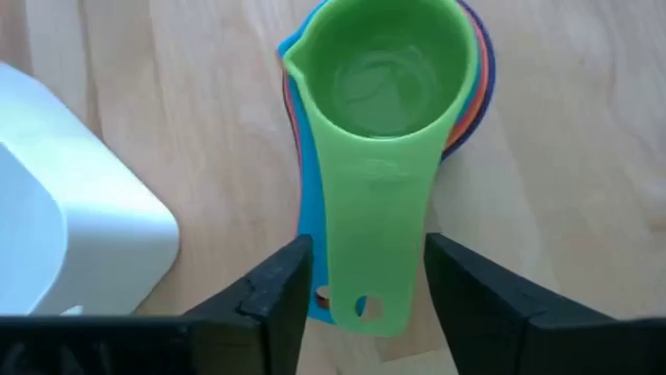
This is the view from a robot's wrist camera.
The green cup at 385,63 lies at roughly 5.1 inches from the camera.
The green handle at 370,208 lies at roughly 4.5 inches from the camera.
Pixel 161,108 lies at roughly 8.3 inches from the camera.
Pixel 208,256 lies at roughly 7.5 inches from the camera.
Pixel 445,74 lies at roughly 4.9 inches from the camera.
